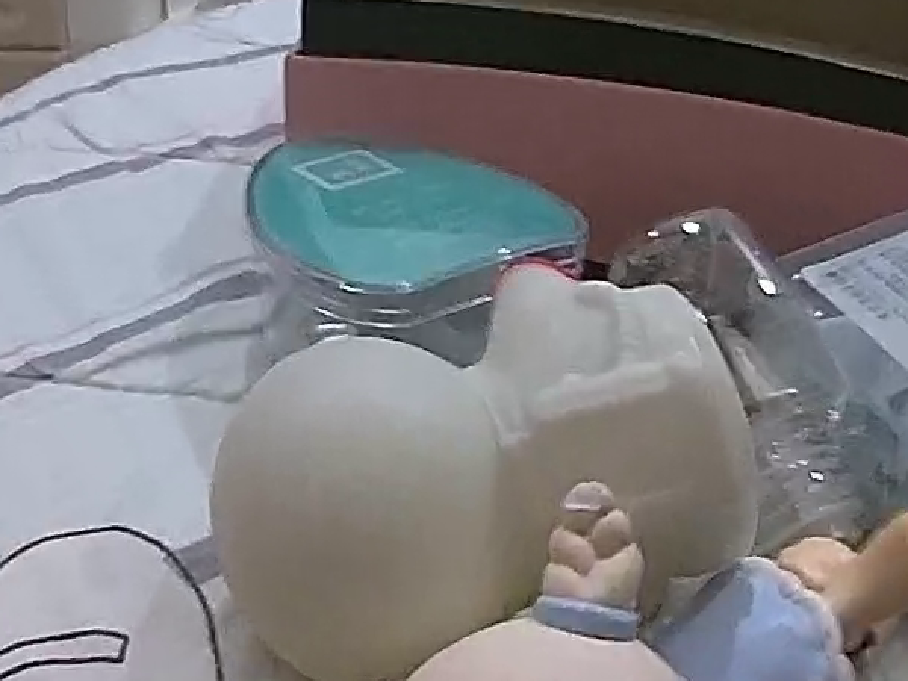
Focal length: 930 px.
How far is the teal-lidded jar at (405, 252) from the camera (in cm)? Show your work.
True span ≈ 5.2 cm
Opposite edges: (259, 244), (581, 263)
Span in the image = √((581 − 259)² + (263 − 244)²) = 323 px
Distance = focal length × true span ÷ span in the image = 930 × 5.2 ÷ 323 = 15.0 cm
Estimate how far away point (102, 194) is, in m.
0.21
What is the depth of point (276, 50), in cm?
30.2
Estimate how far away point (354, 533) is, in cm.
10.3
